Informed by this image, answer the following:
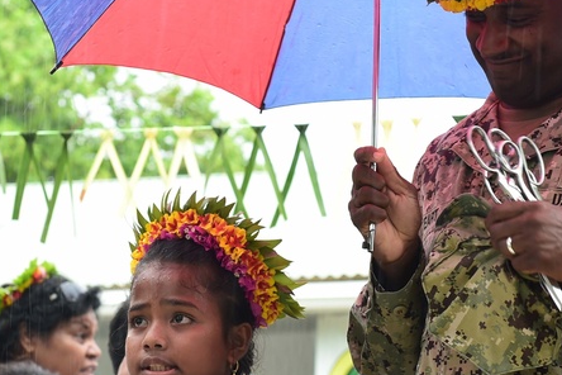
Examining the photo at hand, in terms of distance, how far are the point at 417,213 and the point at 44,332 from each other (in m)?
3.34

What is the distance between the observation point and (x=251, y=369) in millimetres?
4027

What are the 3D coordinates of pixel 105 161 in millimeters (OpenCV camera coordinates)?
(-2692, -399, 25254)

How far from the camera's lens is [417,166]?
12.6 feet

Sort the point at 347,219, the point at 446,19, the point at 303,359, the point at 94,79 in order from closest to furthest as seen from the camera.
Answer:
the point at 446,19
the point at 347,219
the point at 303,359
the point at 94,79

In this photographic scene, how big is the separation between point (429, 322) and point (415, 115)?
305 inches

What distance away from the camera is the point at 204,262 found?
3855 mm

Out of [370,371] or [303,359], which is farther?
[303,359]

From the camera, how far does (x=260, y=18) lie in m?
4.40

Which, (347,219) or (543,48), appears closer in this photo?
(543,48)

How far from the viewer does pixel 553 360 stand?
3205 millimetres

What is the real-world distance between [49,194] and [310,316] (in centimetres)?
427

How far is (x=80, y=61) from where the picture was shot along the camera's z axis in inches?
170

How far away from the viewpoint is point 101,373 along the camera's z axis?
59.0 feet

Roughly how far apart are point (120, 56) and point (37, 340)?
8.21 feet

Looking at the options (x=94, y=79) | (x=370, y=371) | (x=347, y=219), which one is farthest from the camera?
(x=94, y=79)

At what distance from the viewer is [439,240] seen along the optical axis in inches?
129

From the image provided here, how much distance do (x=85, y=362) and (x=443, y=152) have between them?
3.28 metres

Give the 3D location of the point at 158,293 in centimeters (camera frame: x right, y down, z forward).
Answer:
(-28, 24, 380)

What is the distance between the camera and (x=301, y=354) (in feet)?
53.4

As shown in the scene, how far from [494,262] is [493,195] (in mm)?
216

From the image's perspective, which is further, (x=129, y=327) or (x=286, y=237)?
(x=286, y=237)

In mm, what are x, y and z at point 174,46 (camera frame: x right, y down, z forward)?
(-285, -376, 4398)
